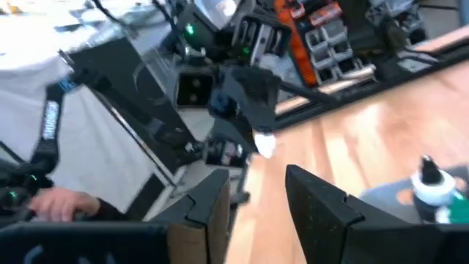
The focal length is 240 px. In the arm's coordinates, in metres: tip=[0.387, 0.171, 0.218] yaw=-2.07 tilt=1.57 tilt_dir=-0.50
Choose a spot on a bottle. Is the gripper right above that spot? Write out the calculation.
Bottle: pixel (434, 183)
Going straight down, the gripper lands: below the image
Offset right in the image: about 0.105 m
Offset up in the image: about 0.071 m
Image right, in the arm's axes = (cos(yaw), sin(yaw)) = (cos(-2.07), sin(-2.07)) = (-0.479, -0.878)
Image up, in the arm's axes = (-sin(yaw), cos(yaw)) = (0.878, -0.479)
Move = offset right * image right + offset up * image up = 0.105 * (-0.479, -0.878) + 0.071 * (0.878, -0.479) = (0.012, -0.126) m
Target = tip + move = (0.387, 0.171) + (0.012, -0.126) = (0.399, 0.045) m
Length of the move = sqrt(0.012^2 + (-0.126)^2) = 0.127 m
Lined up (within 0.02 m)? 0.127 >= 0.02, so no
